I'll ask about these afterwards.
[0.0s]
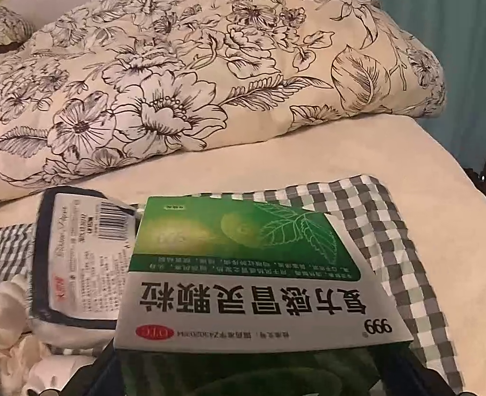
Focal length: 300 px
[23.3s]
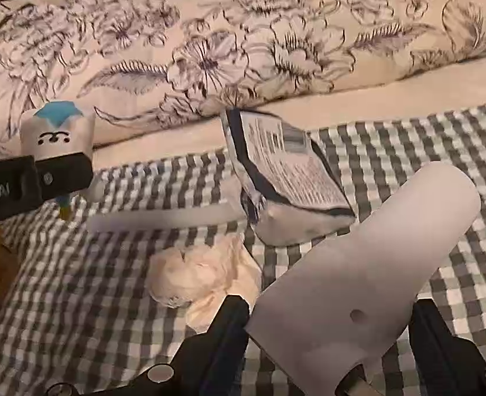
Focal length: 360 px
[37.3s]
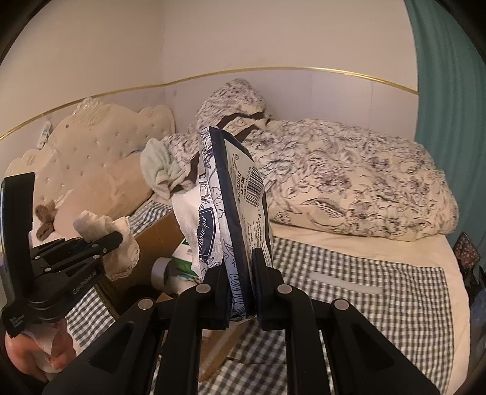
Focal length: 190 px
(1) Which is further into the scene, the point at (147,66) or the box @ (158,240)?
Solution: Farther: the point at (147,66)
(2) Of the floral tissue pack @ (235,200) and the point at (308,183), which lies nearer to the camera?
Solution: The floral tissue pack @ (235,200) is the nearer one.
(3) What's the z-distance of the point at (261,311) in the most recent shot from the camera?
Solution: Estimated at 7.0 cm.
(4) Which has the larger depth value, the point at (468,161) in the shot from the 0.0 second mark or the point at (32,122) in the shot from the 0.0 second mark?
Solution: Looks like the point at (468,161) in the shot from the 0.0 second mark.
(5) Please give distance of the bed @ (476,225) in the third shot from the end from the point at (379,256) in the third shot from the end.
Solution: 12.0 cm or so.
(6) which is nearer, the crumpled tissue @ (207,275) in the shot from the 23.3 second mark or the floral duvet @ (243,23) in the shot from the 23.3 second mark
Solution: The closer one is the crumpled tissue.
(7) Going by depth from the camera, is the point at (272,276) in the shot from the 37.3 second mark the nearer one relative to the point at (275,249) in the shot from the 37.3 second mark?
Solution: yes
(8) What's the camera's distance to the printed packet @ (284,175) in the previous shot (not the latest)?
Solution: 25.6 cm.
